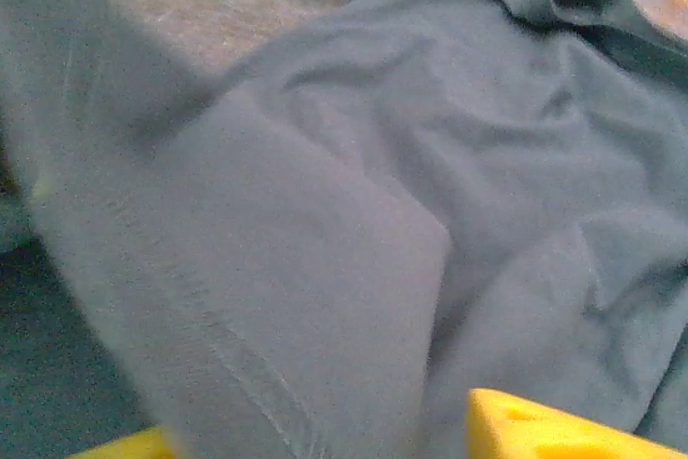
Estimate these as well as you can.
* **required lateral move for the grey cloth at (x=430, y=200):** Right.
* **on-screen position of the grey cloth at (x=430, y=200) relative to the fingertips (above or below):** Above.
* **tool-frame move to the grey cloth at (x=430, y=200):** Right: 2.9 cm; down: 4.1 cm; forward: 20.3 cm.
